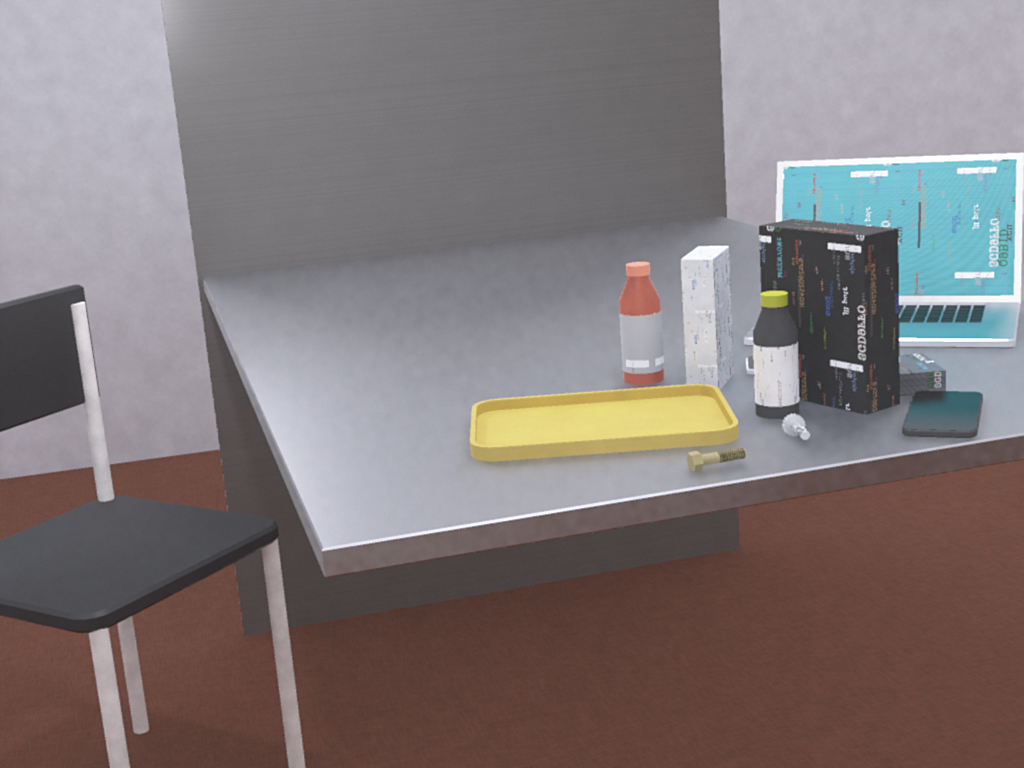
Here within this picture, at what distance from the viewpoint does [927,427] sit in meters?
1.56

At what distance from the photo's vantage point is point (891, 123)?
4831mm

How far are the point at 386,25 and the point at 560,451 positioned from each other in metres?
1.59

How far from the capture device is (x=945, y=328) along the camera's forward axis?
1.98m

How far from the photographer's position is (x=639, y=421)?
5.529 feet

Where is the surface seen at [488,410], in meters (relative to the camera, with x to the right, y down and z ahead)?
(-0.029, 0.032, 1.775)

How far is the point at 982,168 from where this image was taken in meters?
2.13

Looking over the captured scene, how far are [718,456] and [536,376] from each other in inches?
18.84

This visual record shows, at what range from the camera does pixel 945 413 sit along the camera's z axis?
5.271 ft

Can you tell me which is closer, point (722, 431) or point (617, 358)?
point (722, 431)

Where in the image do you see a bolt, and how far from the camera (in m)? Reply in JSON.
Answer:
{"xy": [713, 458], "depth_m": 1.504}

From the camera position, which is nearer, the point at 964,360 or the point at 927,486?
the point at 964,360

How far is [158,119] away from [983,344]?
9.808ft

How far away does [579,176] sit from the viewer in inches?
122.17

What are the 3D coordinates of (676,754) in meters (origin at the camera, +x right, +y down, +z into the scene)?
(0.283, 0.637, 2.502)

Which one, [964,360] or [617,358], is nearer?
[964,360]

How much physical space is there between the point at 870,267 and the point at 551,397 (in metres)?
0.41

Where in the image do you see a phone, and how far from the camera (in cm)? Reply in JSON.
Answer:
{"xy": [943, 414], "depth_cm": 160.4}

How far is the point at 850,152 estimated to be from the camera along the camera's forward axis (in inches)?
189.78
